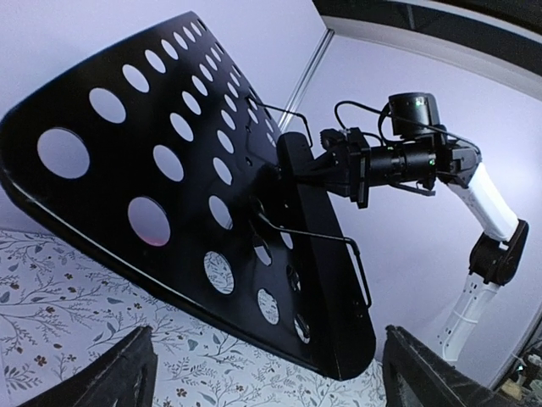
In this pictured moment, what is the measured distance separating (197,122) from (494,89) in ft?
3.151

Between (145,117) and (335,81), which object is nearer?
(145,117)

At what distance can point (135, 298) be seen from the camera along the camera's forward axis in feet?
1.622

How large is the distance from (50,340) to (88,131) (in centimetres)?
36.5

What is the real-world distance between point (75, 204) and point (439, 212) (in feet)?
2.797

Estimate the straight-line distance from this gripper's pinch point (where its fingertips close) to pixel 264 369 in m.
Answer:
0.466

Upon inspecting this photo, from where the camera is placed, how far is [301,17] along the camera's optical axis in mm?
854

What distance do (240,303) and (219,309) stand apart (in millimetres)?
18

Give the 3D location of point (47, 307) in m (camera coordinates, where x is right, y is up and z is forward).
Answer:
(-0.339, -0.164, 0.331)

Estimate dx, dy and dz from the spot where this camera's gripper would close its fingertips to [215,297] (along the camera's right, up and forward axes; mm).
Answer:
(-23, 10, 25)

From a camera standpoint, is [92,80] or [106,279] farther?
[106,279]

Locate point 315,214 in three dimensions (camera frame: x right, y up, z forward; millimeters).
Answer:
(53, -16, 325)

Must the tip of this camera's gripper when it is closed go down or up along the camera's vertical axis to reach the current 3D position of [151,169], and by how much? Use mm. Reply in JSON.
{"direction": "up", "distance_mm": 66}

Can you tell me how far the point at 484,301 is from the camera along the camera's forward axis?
0.421 metres

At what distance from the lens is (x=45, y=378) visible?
0.737 feet

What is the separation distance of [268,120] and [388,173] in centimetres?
18.5

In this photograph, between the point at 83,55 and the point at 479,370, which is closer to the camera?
the point at 83,55

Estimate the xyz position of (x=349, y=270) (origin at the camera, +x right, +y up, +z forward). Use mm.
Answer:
(77, -68, 262)

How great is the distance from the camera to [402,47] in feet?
7.932

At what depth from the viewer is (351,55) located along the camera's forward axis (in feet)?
3.133

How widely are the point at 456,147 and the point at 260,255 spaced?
32.9 cm

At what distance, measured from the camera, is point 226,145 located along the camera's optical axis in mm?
223

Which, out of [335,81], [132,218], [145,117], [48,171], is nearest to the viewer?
[48,171]

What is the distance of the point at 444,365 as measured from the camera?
0.204 ft

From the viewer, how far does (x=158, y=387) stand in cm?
32.1

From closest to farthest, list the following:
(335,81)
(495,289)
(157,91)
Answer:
(157,91)
(495,289)
(335,81)

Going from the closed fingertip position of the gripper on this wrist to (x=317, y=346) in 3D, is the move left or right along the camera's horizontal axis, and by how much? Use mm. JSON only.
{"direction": "right", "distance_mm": 35}
